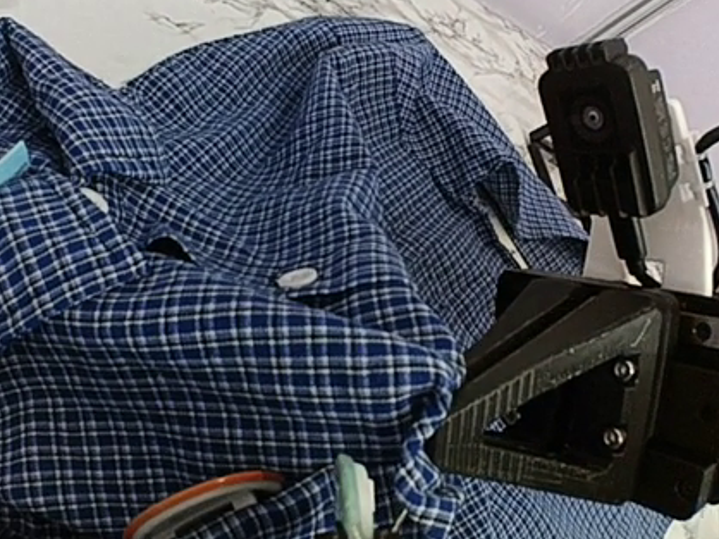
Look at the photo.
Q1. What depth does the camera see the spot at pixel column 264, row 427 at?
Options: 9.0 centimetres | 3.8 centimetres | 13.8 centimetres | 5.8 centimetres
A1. 13.8 centimetres

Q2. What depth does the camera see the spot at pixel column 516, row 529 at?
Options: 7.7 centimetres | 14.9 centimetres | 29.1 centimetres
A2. 29.1 centimetres

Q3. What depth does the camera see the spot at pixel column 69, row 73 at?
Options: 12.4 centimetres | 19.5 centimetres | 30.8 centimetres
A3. 19.5 centimetres

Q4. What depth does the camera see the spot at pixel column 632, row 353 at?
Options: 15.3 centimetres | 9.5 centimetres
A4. 15.3 centimetres

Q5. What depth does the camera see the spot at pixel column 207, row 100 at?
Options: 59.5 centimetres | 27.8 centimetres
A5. 27.8 centimetres

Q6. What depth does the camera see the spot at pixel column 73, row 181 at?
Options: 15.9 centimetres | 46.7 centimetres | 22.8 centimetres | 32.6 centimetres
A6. 15.9 centimetres

